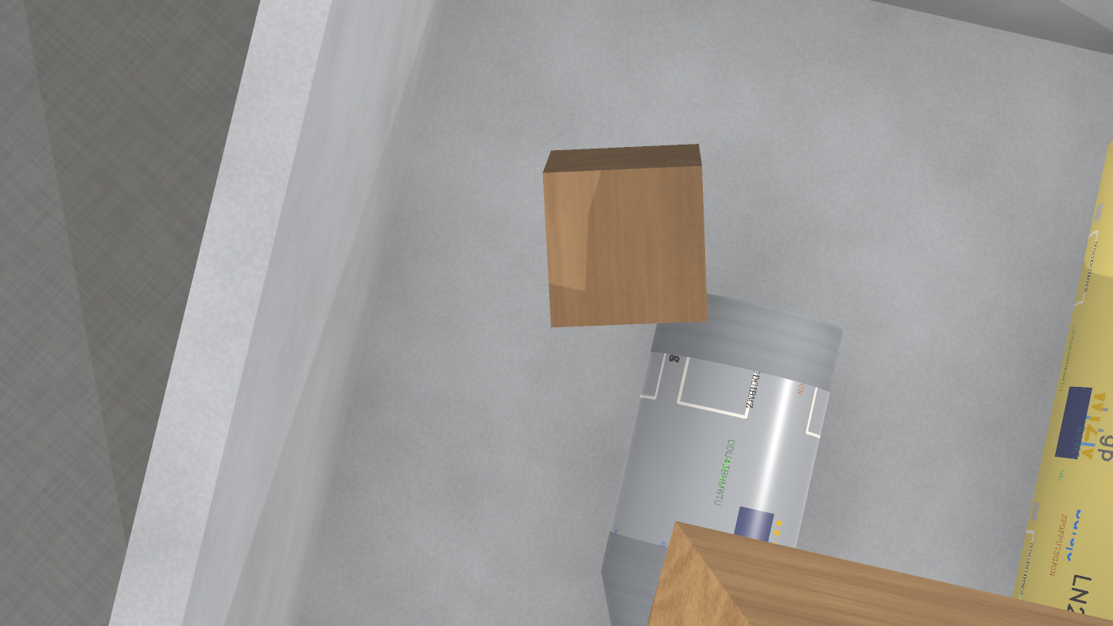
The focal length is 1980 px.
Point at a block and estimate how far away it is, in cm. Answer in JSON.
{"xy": [625, 236], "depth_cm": 41.9}
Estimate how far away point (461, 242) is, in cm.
49.0
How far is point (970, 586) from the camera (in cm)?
48.4
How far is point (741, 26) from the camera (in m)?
0.494
